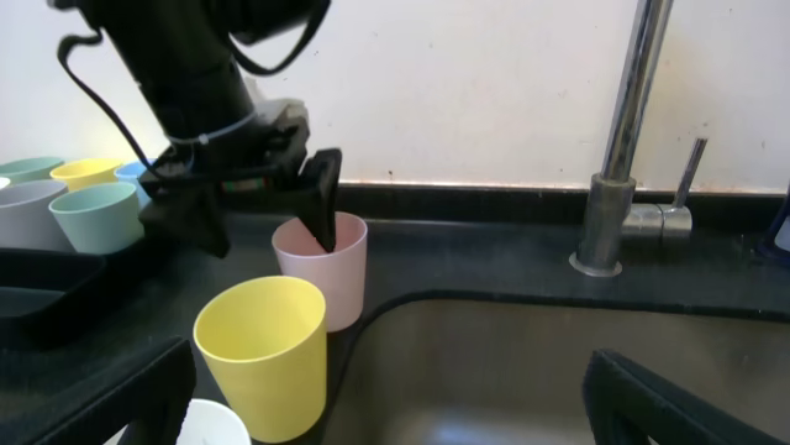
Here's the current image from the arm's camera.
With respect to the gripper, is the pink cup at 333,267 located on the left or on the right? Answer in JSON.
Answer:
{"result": "left"}
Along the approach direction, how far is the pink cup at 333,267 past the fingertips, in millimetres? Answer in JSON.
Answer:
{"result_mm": 183}
